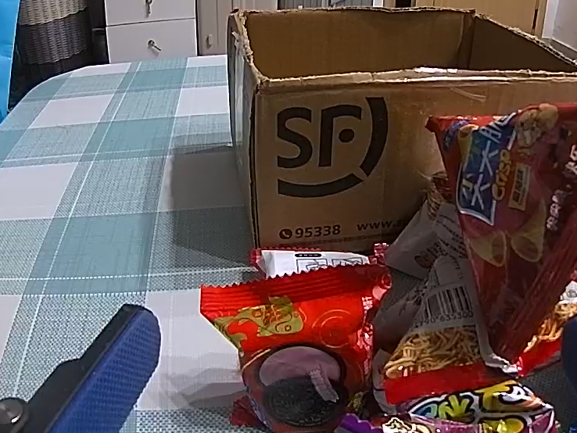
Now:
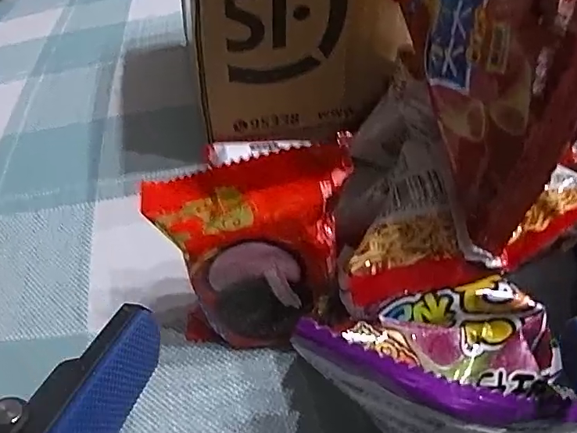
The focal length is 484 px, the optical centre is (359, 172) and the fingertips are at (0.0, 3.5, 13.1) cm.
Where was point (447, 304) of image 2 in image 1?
[468, 403]
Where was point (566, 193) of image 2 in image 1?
out of view
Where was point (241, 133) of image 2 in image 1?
[287, 240]
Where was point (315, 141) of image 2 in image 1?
[355, 252]
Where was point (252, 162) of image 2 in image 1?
[303, 275]
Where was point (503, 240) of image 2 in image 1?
[519, 348]
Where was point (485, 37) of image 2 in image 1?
[509, 177]
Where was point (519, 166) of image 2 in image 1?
[534, 287]
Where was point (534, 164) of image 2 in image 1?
[547, 285]
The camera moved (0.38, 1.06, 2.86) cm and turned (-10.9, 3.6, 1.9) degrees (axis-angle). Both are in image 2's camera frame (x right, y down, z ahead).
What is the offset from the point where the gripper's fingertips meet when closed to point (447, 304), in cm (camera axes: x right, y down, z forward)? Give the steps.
Match in image 1: (468, 403)
Lens distortion: too large to triangulate
Depth ~ 14.5 cm
Right of the camera ~ 2.8 cm
Down from the camera ~ 4.1 cm
Offset = (right, down, depth) - fingertips = (2.8, 4.1, 14.5) - (0.0, 3.5, 13.1) = (2.8, 0.6, 1.4) cm
Between the fingers? maybe
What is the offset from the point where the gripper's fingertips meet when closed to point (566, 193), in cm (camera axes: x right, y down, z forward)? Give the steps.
Match in image 1: out of view, so can't triangulate
Depth ~ 17.6 cm
Right of the camera ~ 8.1 cm
Down from the camera ~ 0.8 cm
Offset = (right, down, depth) - fingertips = (8.1, 0.8, 17.6) - (0.0, 3.5, 13.1) = (8.1, -2.7, 4.5) cm
Between the fingers? no
